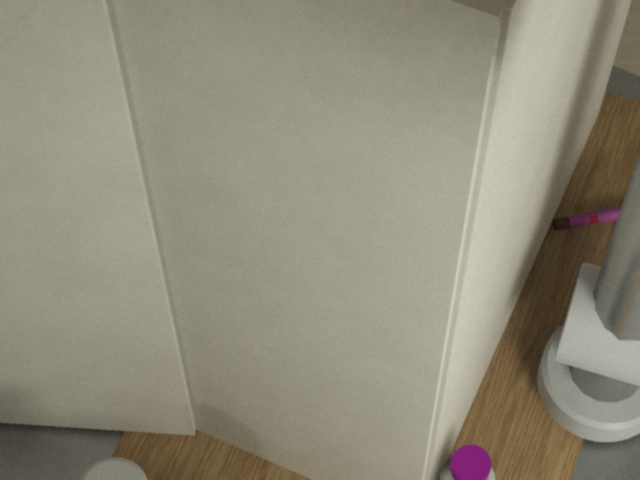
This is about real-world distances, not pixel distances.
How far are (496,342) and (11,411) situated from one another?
0.410 meters

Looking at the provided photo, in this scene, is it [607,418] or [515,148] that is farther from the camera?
[607,418]

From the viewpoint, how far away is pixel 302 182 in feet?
2.534

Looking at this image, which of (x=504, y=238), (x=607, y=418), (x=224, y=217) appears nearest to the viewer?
(x=224, y=217)

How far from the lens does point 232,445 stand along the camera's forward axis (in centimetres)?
118.5

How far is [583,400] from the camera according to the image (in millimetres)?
1166

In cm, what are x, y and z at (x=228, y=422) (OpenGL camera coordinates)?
(-7.4, -14.7, -114.4)

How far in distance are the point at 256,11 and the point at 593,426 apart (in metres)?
0.616

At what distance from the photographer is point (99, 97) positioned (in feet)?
2.523

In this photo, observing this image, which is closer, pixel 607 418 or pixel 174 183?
pixel 174 183

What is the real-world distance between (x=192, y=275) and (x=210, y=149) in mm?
169

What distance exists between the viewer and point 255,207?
82.0cm

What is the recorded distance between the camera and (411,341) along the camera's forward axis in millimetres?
876

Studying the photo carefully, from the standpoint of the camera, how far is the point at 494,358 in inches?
48.19

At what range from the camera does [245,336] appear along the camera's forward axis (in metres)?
0.983

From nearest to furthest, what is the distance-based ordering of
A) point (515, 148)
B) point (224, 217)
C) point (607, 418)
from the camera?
point (515, 148) < point (224, 217) < point (607, 418)

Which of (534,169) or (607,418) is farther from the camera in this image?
(607,418)

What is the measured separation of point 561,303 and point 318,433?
29.1 centimetres

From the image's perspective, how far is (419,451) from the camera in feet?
3.340

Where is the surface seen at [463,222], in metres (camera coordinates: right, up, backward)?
(0.074, 0.009, -0.734)

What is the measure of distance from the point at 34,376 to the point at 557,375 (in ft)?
1.398

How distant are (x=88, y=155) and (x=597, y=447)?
563 millimetres

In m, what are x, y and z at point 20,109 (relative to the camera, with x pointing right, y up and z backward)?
(-0.166, 0.072, -0.785)
